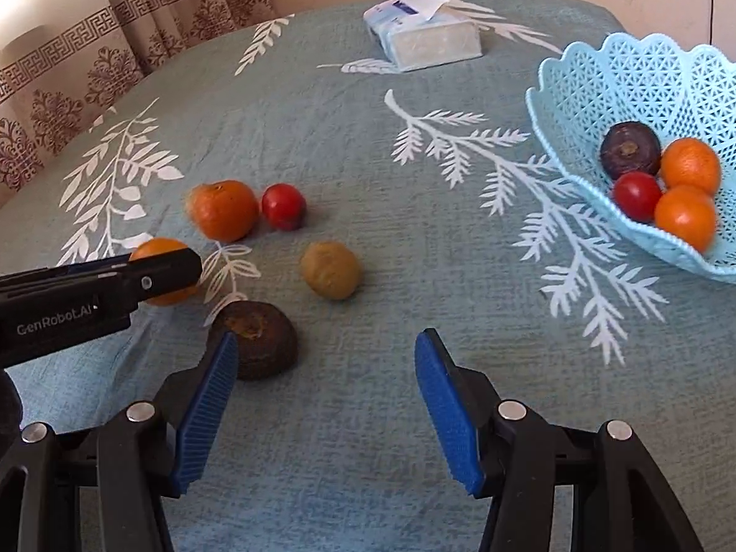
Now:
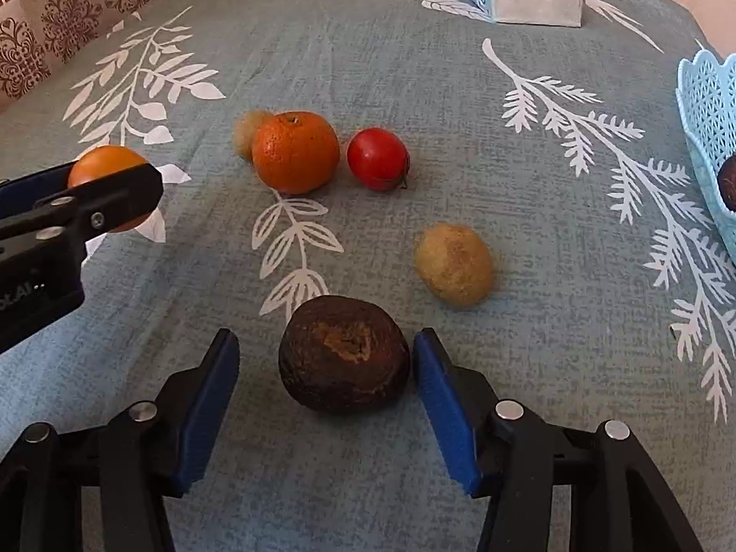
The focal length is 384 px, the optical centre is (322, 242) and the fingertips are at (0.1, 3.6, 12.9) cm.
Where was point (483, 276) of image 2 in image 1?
[346, 273]
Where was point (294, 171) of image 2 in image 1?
[223, 224]
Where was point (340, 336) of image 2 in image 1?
[243, 324]
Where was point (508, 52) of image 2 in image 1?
[406, 97]
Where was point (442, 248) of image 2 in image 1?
[312, 257]
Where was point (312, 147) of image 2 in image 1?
[233, 204]
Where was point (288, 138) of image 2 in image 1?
[214, 200]
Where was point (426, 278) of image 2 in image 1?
[308, 282]
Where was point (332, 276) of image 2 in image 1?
[252, 294]
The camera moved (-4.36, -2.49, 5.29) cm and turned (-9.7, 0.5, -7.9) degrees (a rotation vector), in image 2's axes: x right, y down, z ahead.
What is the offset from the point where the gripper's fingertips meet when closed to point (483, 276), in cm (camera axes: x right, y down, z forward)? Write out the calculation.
Match in image 1: (346, 273)
Lens distortion: too large to triangulate
Estimated depth ≈ 11.6 cm
Right of the camera ≈ 5.2 cm
Down from the camera ≈ 1.1 cm
Offset = (right, down, depth) - fingertips = (5.2, 1.1, 11.6) - (0.1, 3.6, 12.9) = (5.1, -2.5, -1.3) cm
If I closed now, would that point be between the fingertips? no
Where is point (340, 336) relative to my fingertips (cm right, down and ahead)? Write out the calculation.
Match in image 1: (243, 324)
Lens distortion: small
Corrected for the turn = (243, 324) rotated by (9.7, -0.5, 7.9) degrees = (235, 247)
Disparity in x = 235 - 340 = -105 px
Pixels from centre = 235 - 322 = -87 px
Depth = (focal length · move right - pixels from centre · move ahead) / disparity = (384 · (-4.36) - (-87) · 5.29) / (-105) = (-1674.24 - (-460.23)) / (-105) = -1214.01 / (-105) = 11.6 cm
Right of the camera = (x - centre x) · depth / focal length = (340 - 322) · 11.6 / 384 = 0.5 cm
Down from the camera = (y - centre y) · depth / focal length = (336 - 242) · 11.6 / 384 = 2.8 cm
Offset = (right, down, depth) - fingertips = (0.5, 2.8, 11.6) - (0.1, 3.6, 12.9) = (0.4, -0.8, -1.3) cm
If I closed now, would that point be between the fingertips? maybe
